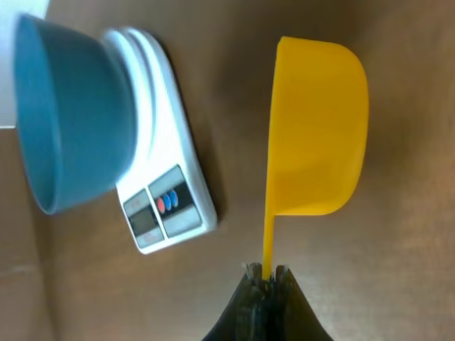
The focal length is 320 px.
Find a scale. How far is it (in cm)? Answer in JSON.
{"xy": [168, 207], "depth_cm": 29.7}
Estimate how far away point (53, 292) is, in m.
0.782
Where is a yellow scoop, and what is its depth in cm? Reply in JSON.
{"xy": [318, 118], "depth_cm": 10.2}
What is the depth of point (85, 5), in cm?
44.9
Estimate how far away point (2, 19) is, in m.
0.578
